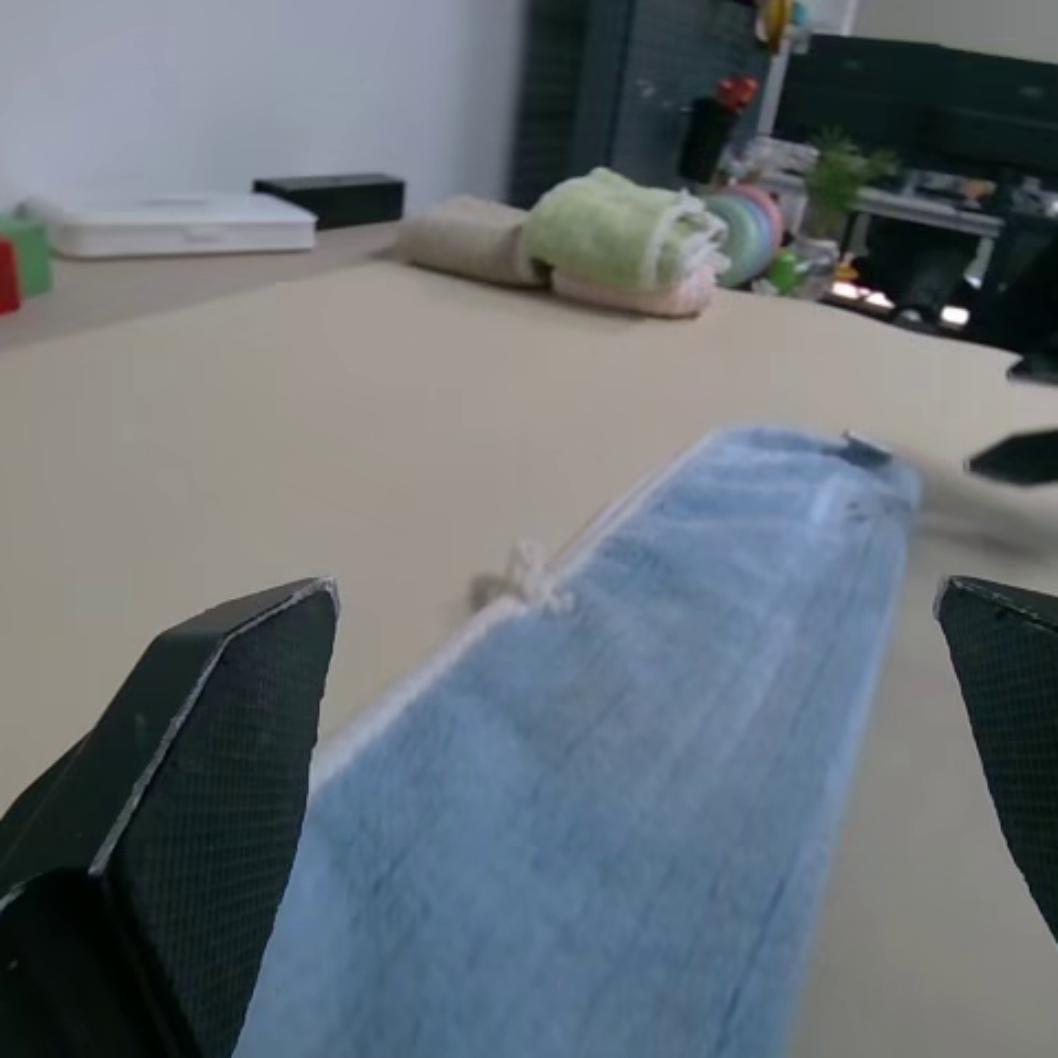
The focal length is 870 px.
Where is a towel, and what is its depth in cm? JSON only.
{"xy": [565, 849], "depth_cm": 19.4}
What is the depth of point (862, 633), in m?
0.304
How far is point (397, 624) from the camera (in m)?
0.263
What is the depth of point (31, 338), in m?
0.449
